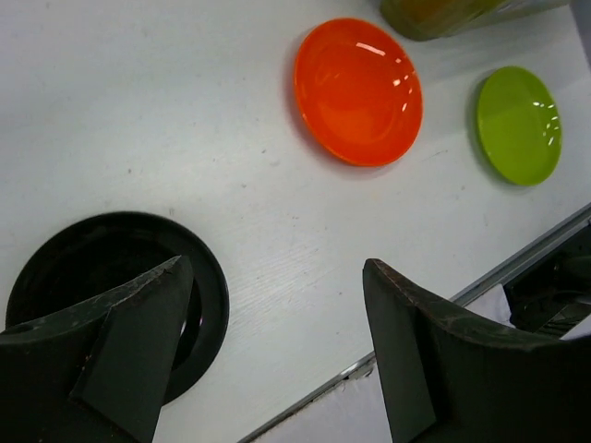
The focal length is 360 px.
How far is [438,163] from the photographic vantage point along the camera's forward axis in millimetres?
413

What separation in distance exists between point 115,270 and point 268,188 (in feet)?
0.47

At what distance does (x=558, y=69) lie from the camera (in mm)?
513

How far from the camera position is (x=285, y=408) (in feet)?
1.07

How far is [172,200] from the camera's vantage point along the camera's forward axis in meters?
0.30

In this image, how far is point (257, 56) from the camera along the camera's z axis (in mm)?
337

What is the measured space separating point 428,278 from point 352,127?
184 mm

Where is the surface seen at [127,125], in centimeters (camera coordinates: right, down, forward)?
(-12.9, -8.0, 28.8)

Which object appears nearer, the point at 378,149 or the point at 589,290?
the point at 378,149

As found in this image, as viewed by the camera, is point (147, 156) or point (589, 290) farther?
point (589, 290)

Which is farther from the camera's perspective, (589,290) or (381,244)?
(589,290)

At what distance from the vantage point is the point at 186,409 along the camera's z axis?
29.3 centimetres

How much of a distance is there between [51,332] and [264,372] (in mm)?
272

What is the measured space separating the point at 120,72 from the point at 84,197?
105 mm

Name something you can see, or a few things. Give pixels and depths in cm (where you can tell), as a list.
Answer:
- countertop [166,111]: 30.1 cm
- plastic bin [443,14]

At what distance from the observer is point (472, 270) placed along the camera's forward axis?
423 millimetres

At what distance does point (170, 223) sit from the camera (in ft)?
0.92

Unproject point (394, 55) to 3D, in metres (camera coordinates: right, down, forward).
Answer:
(0.112, -0.179, 0.380)
